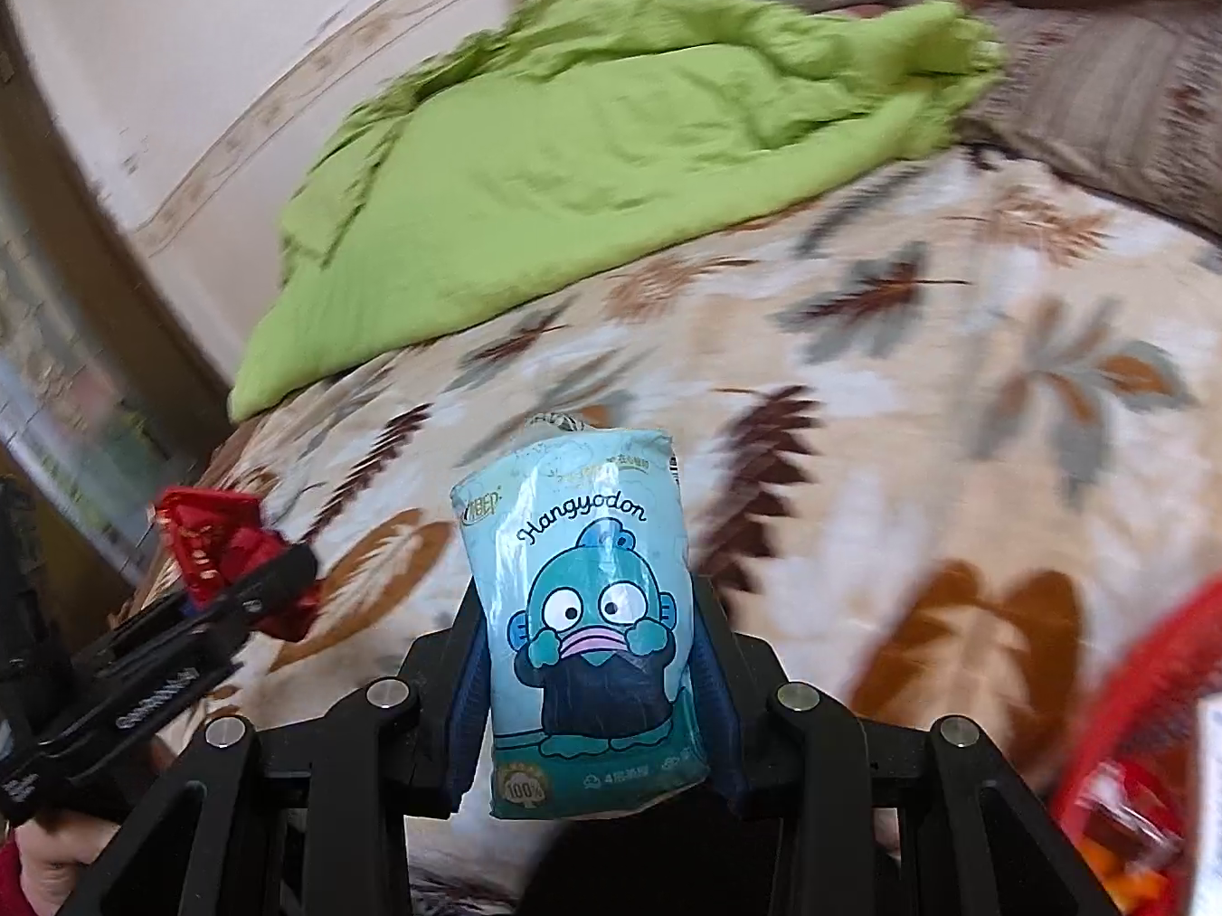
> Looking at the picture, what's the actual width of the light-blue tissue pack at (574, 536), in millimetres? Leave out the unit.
39
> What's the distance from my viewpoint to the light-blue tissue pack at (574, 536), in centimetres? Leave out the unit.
10.2
